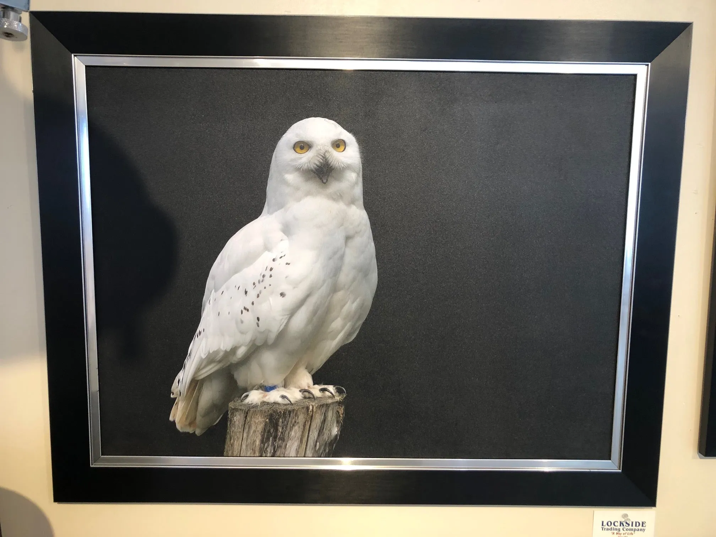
> How broad is the silver inner frame trim near (365, 64)?
a: 476 mm
b: 1127 mm
c: 732 mm
d: 1734 mm
c
> Work out how far the framed photograph near (356, 258) is from the camera's viewpoint.
a: 455 mm
b: 311 mm
c: 666 mm
d: 974 mm
c
> need width of the black picture frame near (356, 41)
a: 836 mm
b: 404 mm
c: 1730 mm
a
